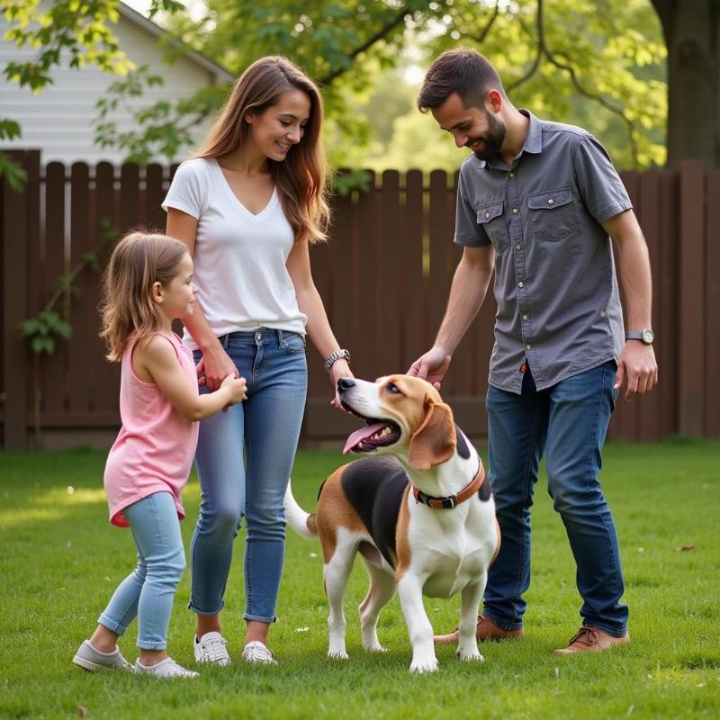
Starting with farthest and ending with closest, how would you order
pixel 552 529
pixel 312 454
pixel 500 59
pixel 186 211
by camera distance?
1. pixel 500 59
2. pixel 312 454
3. pixel 552 529
4. pixel 186 211

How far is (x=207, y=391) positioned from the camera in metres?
4.78

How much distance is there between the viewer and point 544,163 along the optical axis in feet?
16.6

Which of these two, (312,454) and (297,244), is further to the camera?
(312,454)

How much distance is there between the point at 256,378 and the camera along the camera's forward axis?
486 centimetres

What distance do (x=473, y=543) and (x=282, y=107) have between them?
199cm

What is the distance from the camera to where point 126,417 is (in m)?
4.65

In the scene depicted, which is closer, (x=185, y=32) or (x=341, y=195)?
(x=341, y=195)

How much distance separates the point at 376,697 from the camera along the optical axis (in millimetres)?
4207

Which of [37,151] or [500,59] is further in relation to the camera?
[500,59]

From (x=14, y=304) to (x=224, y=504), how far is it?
7681 millimetres

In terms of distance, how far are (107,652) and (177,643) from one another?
0.66 m

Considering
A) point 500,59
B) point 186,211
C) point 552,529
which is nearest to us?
point 186,211

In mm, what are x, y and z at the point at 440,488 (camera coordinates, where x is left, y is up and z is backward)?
(-329, -524, -4695)

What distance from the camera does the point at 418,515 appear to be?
4758 millimetres

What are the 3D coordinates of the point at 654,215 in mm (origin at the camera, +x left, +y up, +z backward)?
(-3161, 1549, -12320)

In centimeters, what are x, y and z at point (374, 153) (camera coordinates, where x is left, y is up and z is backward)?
(-89, 1235, -6869)

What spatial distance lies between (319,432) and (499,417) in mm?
6699

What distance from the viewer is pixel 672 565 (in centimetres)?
678

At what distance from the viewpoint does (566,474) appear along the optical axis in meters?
4.93

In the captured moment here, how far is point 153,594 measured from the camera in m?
4.48

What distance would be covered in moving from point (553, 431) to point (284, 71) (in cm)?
194

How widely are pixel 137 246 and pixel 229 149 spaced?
24.2 inches
